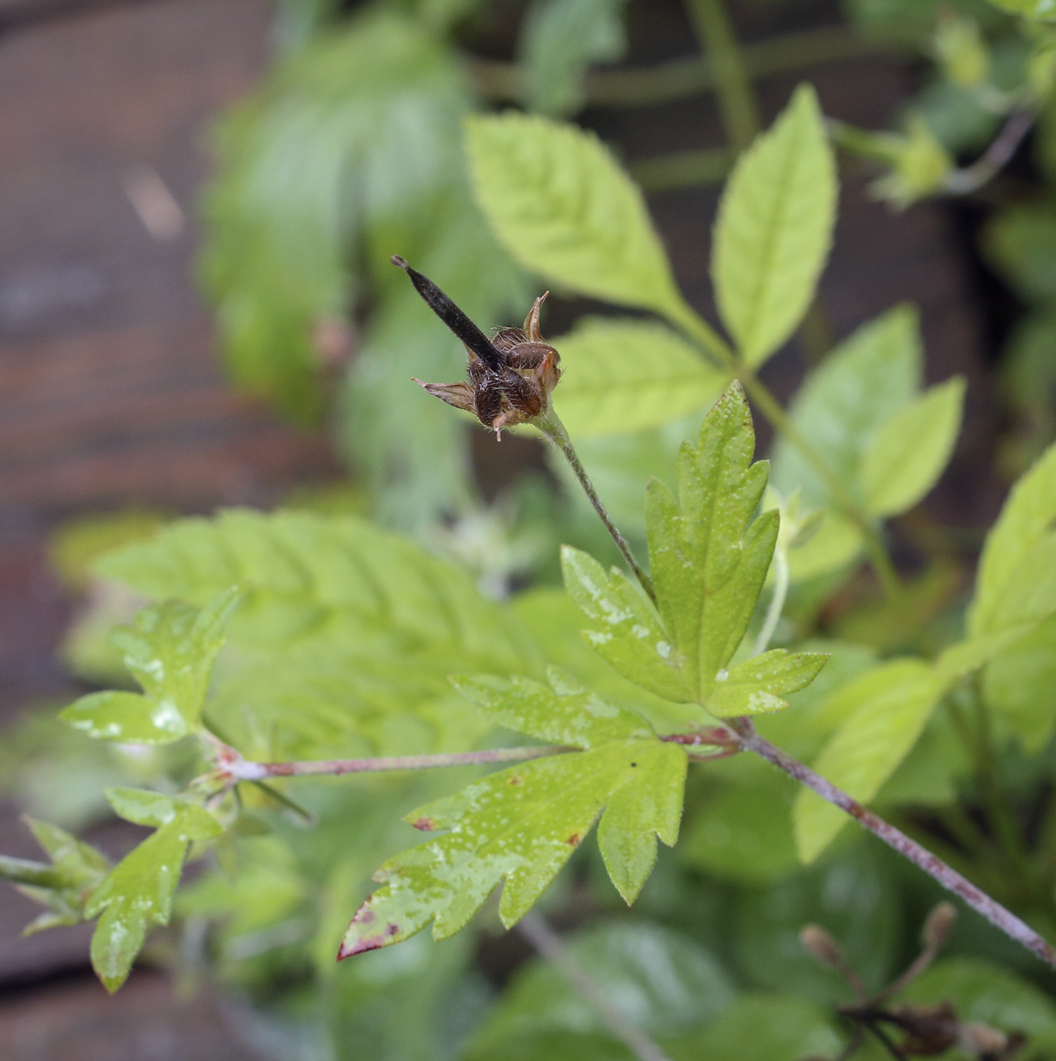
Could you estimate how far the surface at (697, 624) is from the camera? About 17.4 centimeters
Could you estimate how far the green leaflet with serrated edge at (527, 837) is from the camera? About 17.0 centimeters
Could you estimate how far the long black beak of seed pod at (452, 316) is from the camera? About 15.5 centimeters
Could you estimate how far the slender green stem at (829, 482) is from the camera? About 24.2 centimeters
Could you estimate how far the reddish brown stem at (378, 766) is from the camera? About 17.5 centimeters
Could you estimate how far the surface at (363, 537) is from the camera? About 23.9 centimeters
